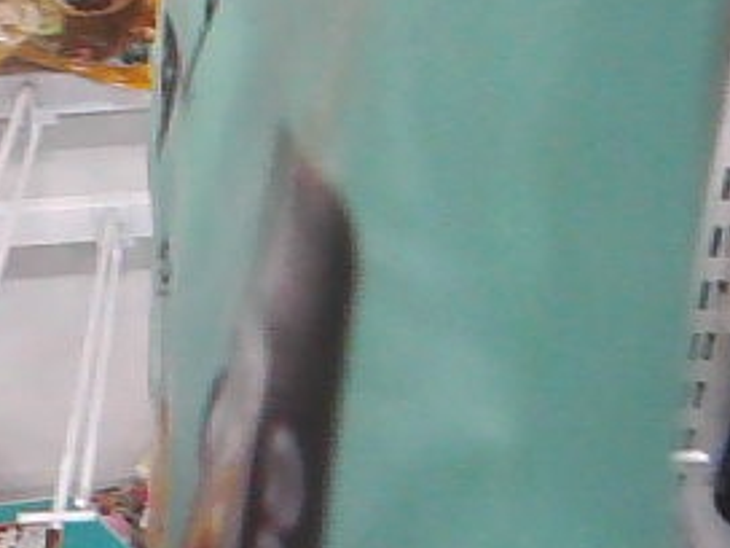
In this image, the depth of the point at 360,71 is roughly 6.4 cm.
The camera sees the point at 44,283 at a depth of 92.0 cm.
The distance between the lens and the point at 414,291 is 6.1 cm.
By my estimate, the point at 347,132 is 6.5 cm from the camera.
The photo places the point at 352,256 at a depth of 6.5 cm.
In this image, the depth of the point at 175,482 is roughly 10.6 cm.
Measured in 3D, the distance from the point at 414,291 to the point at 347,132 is 0.9 cm.
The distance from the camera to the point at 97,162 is 86.6 cm.
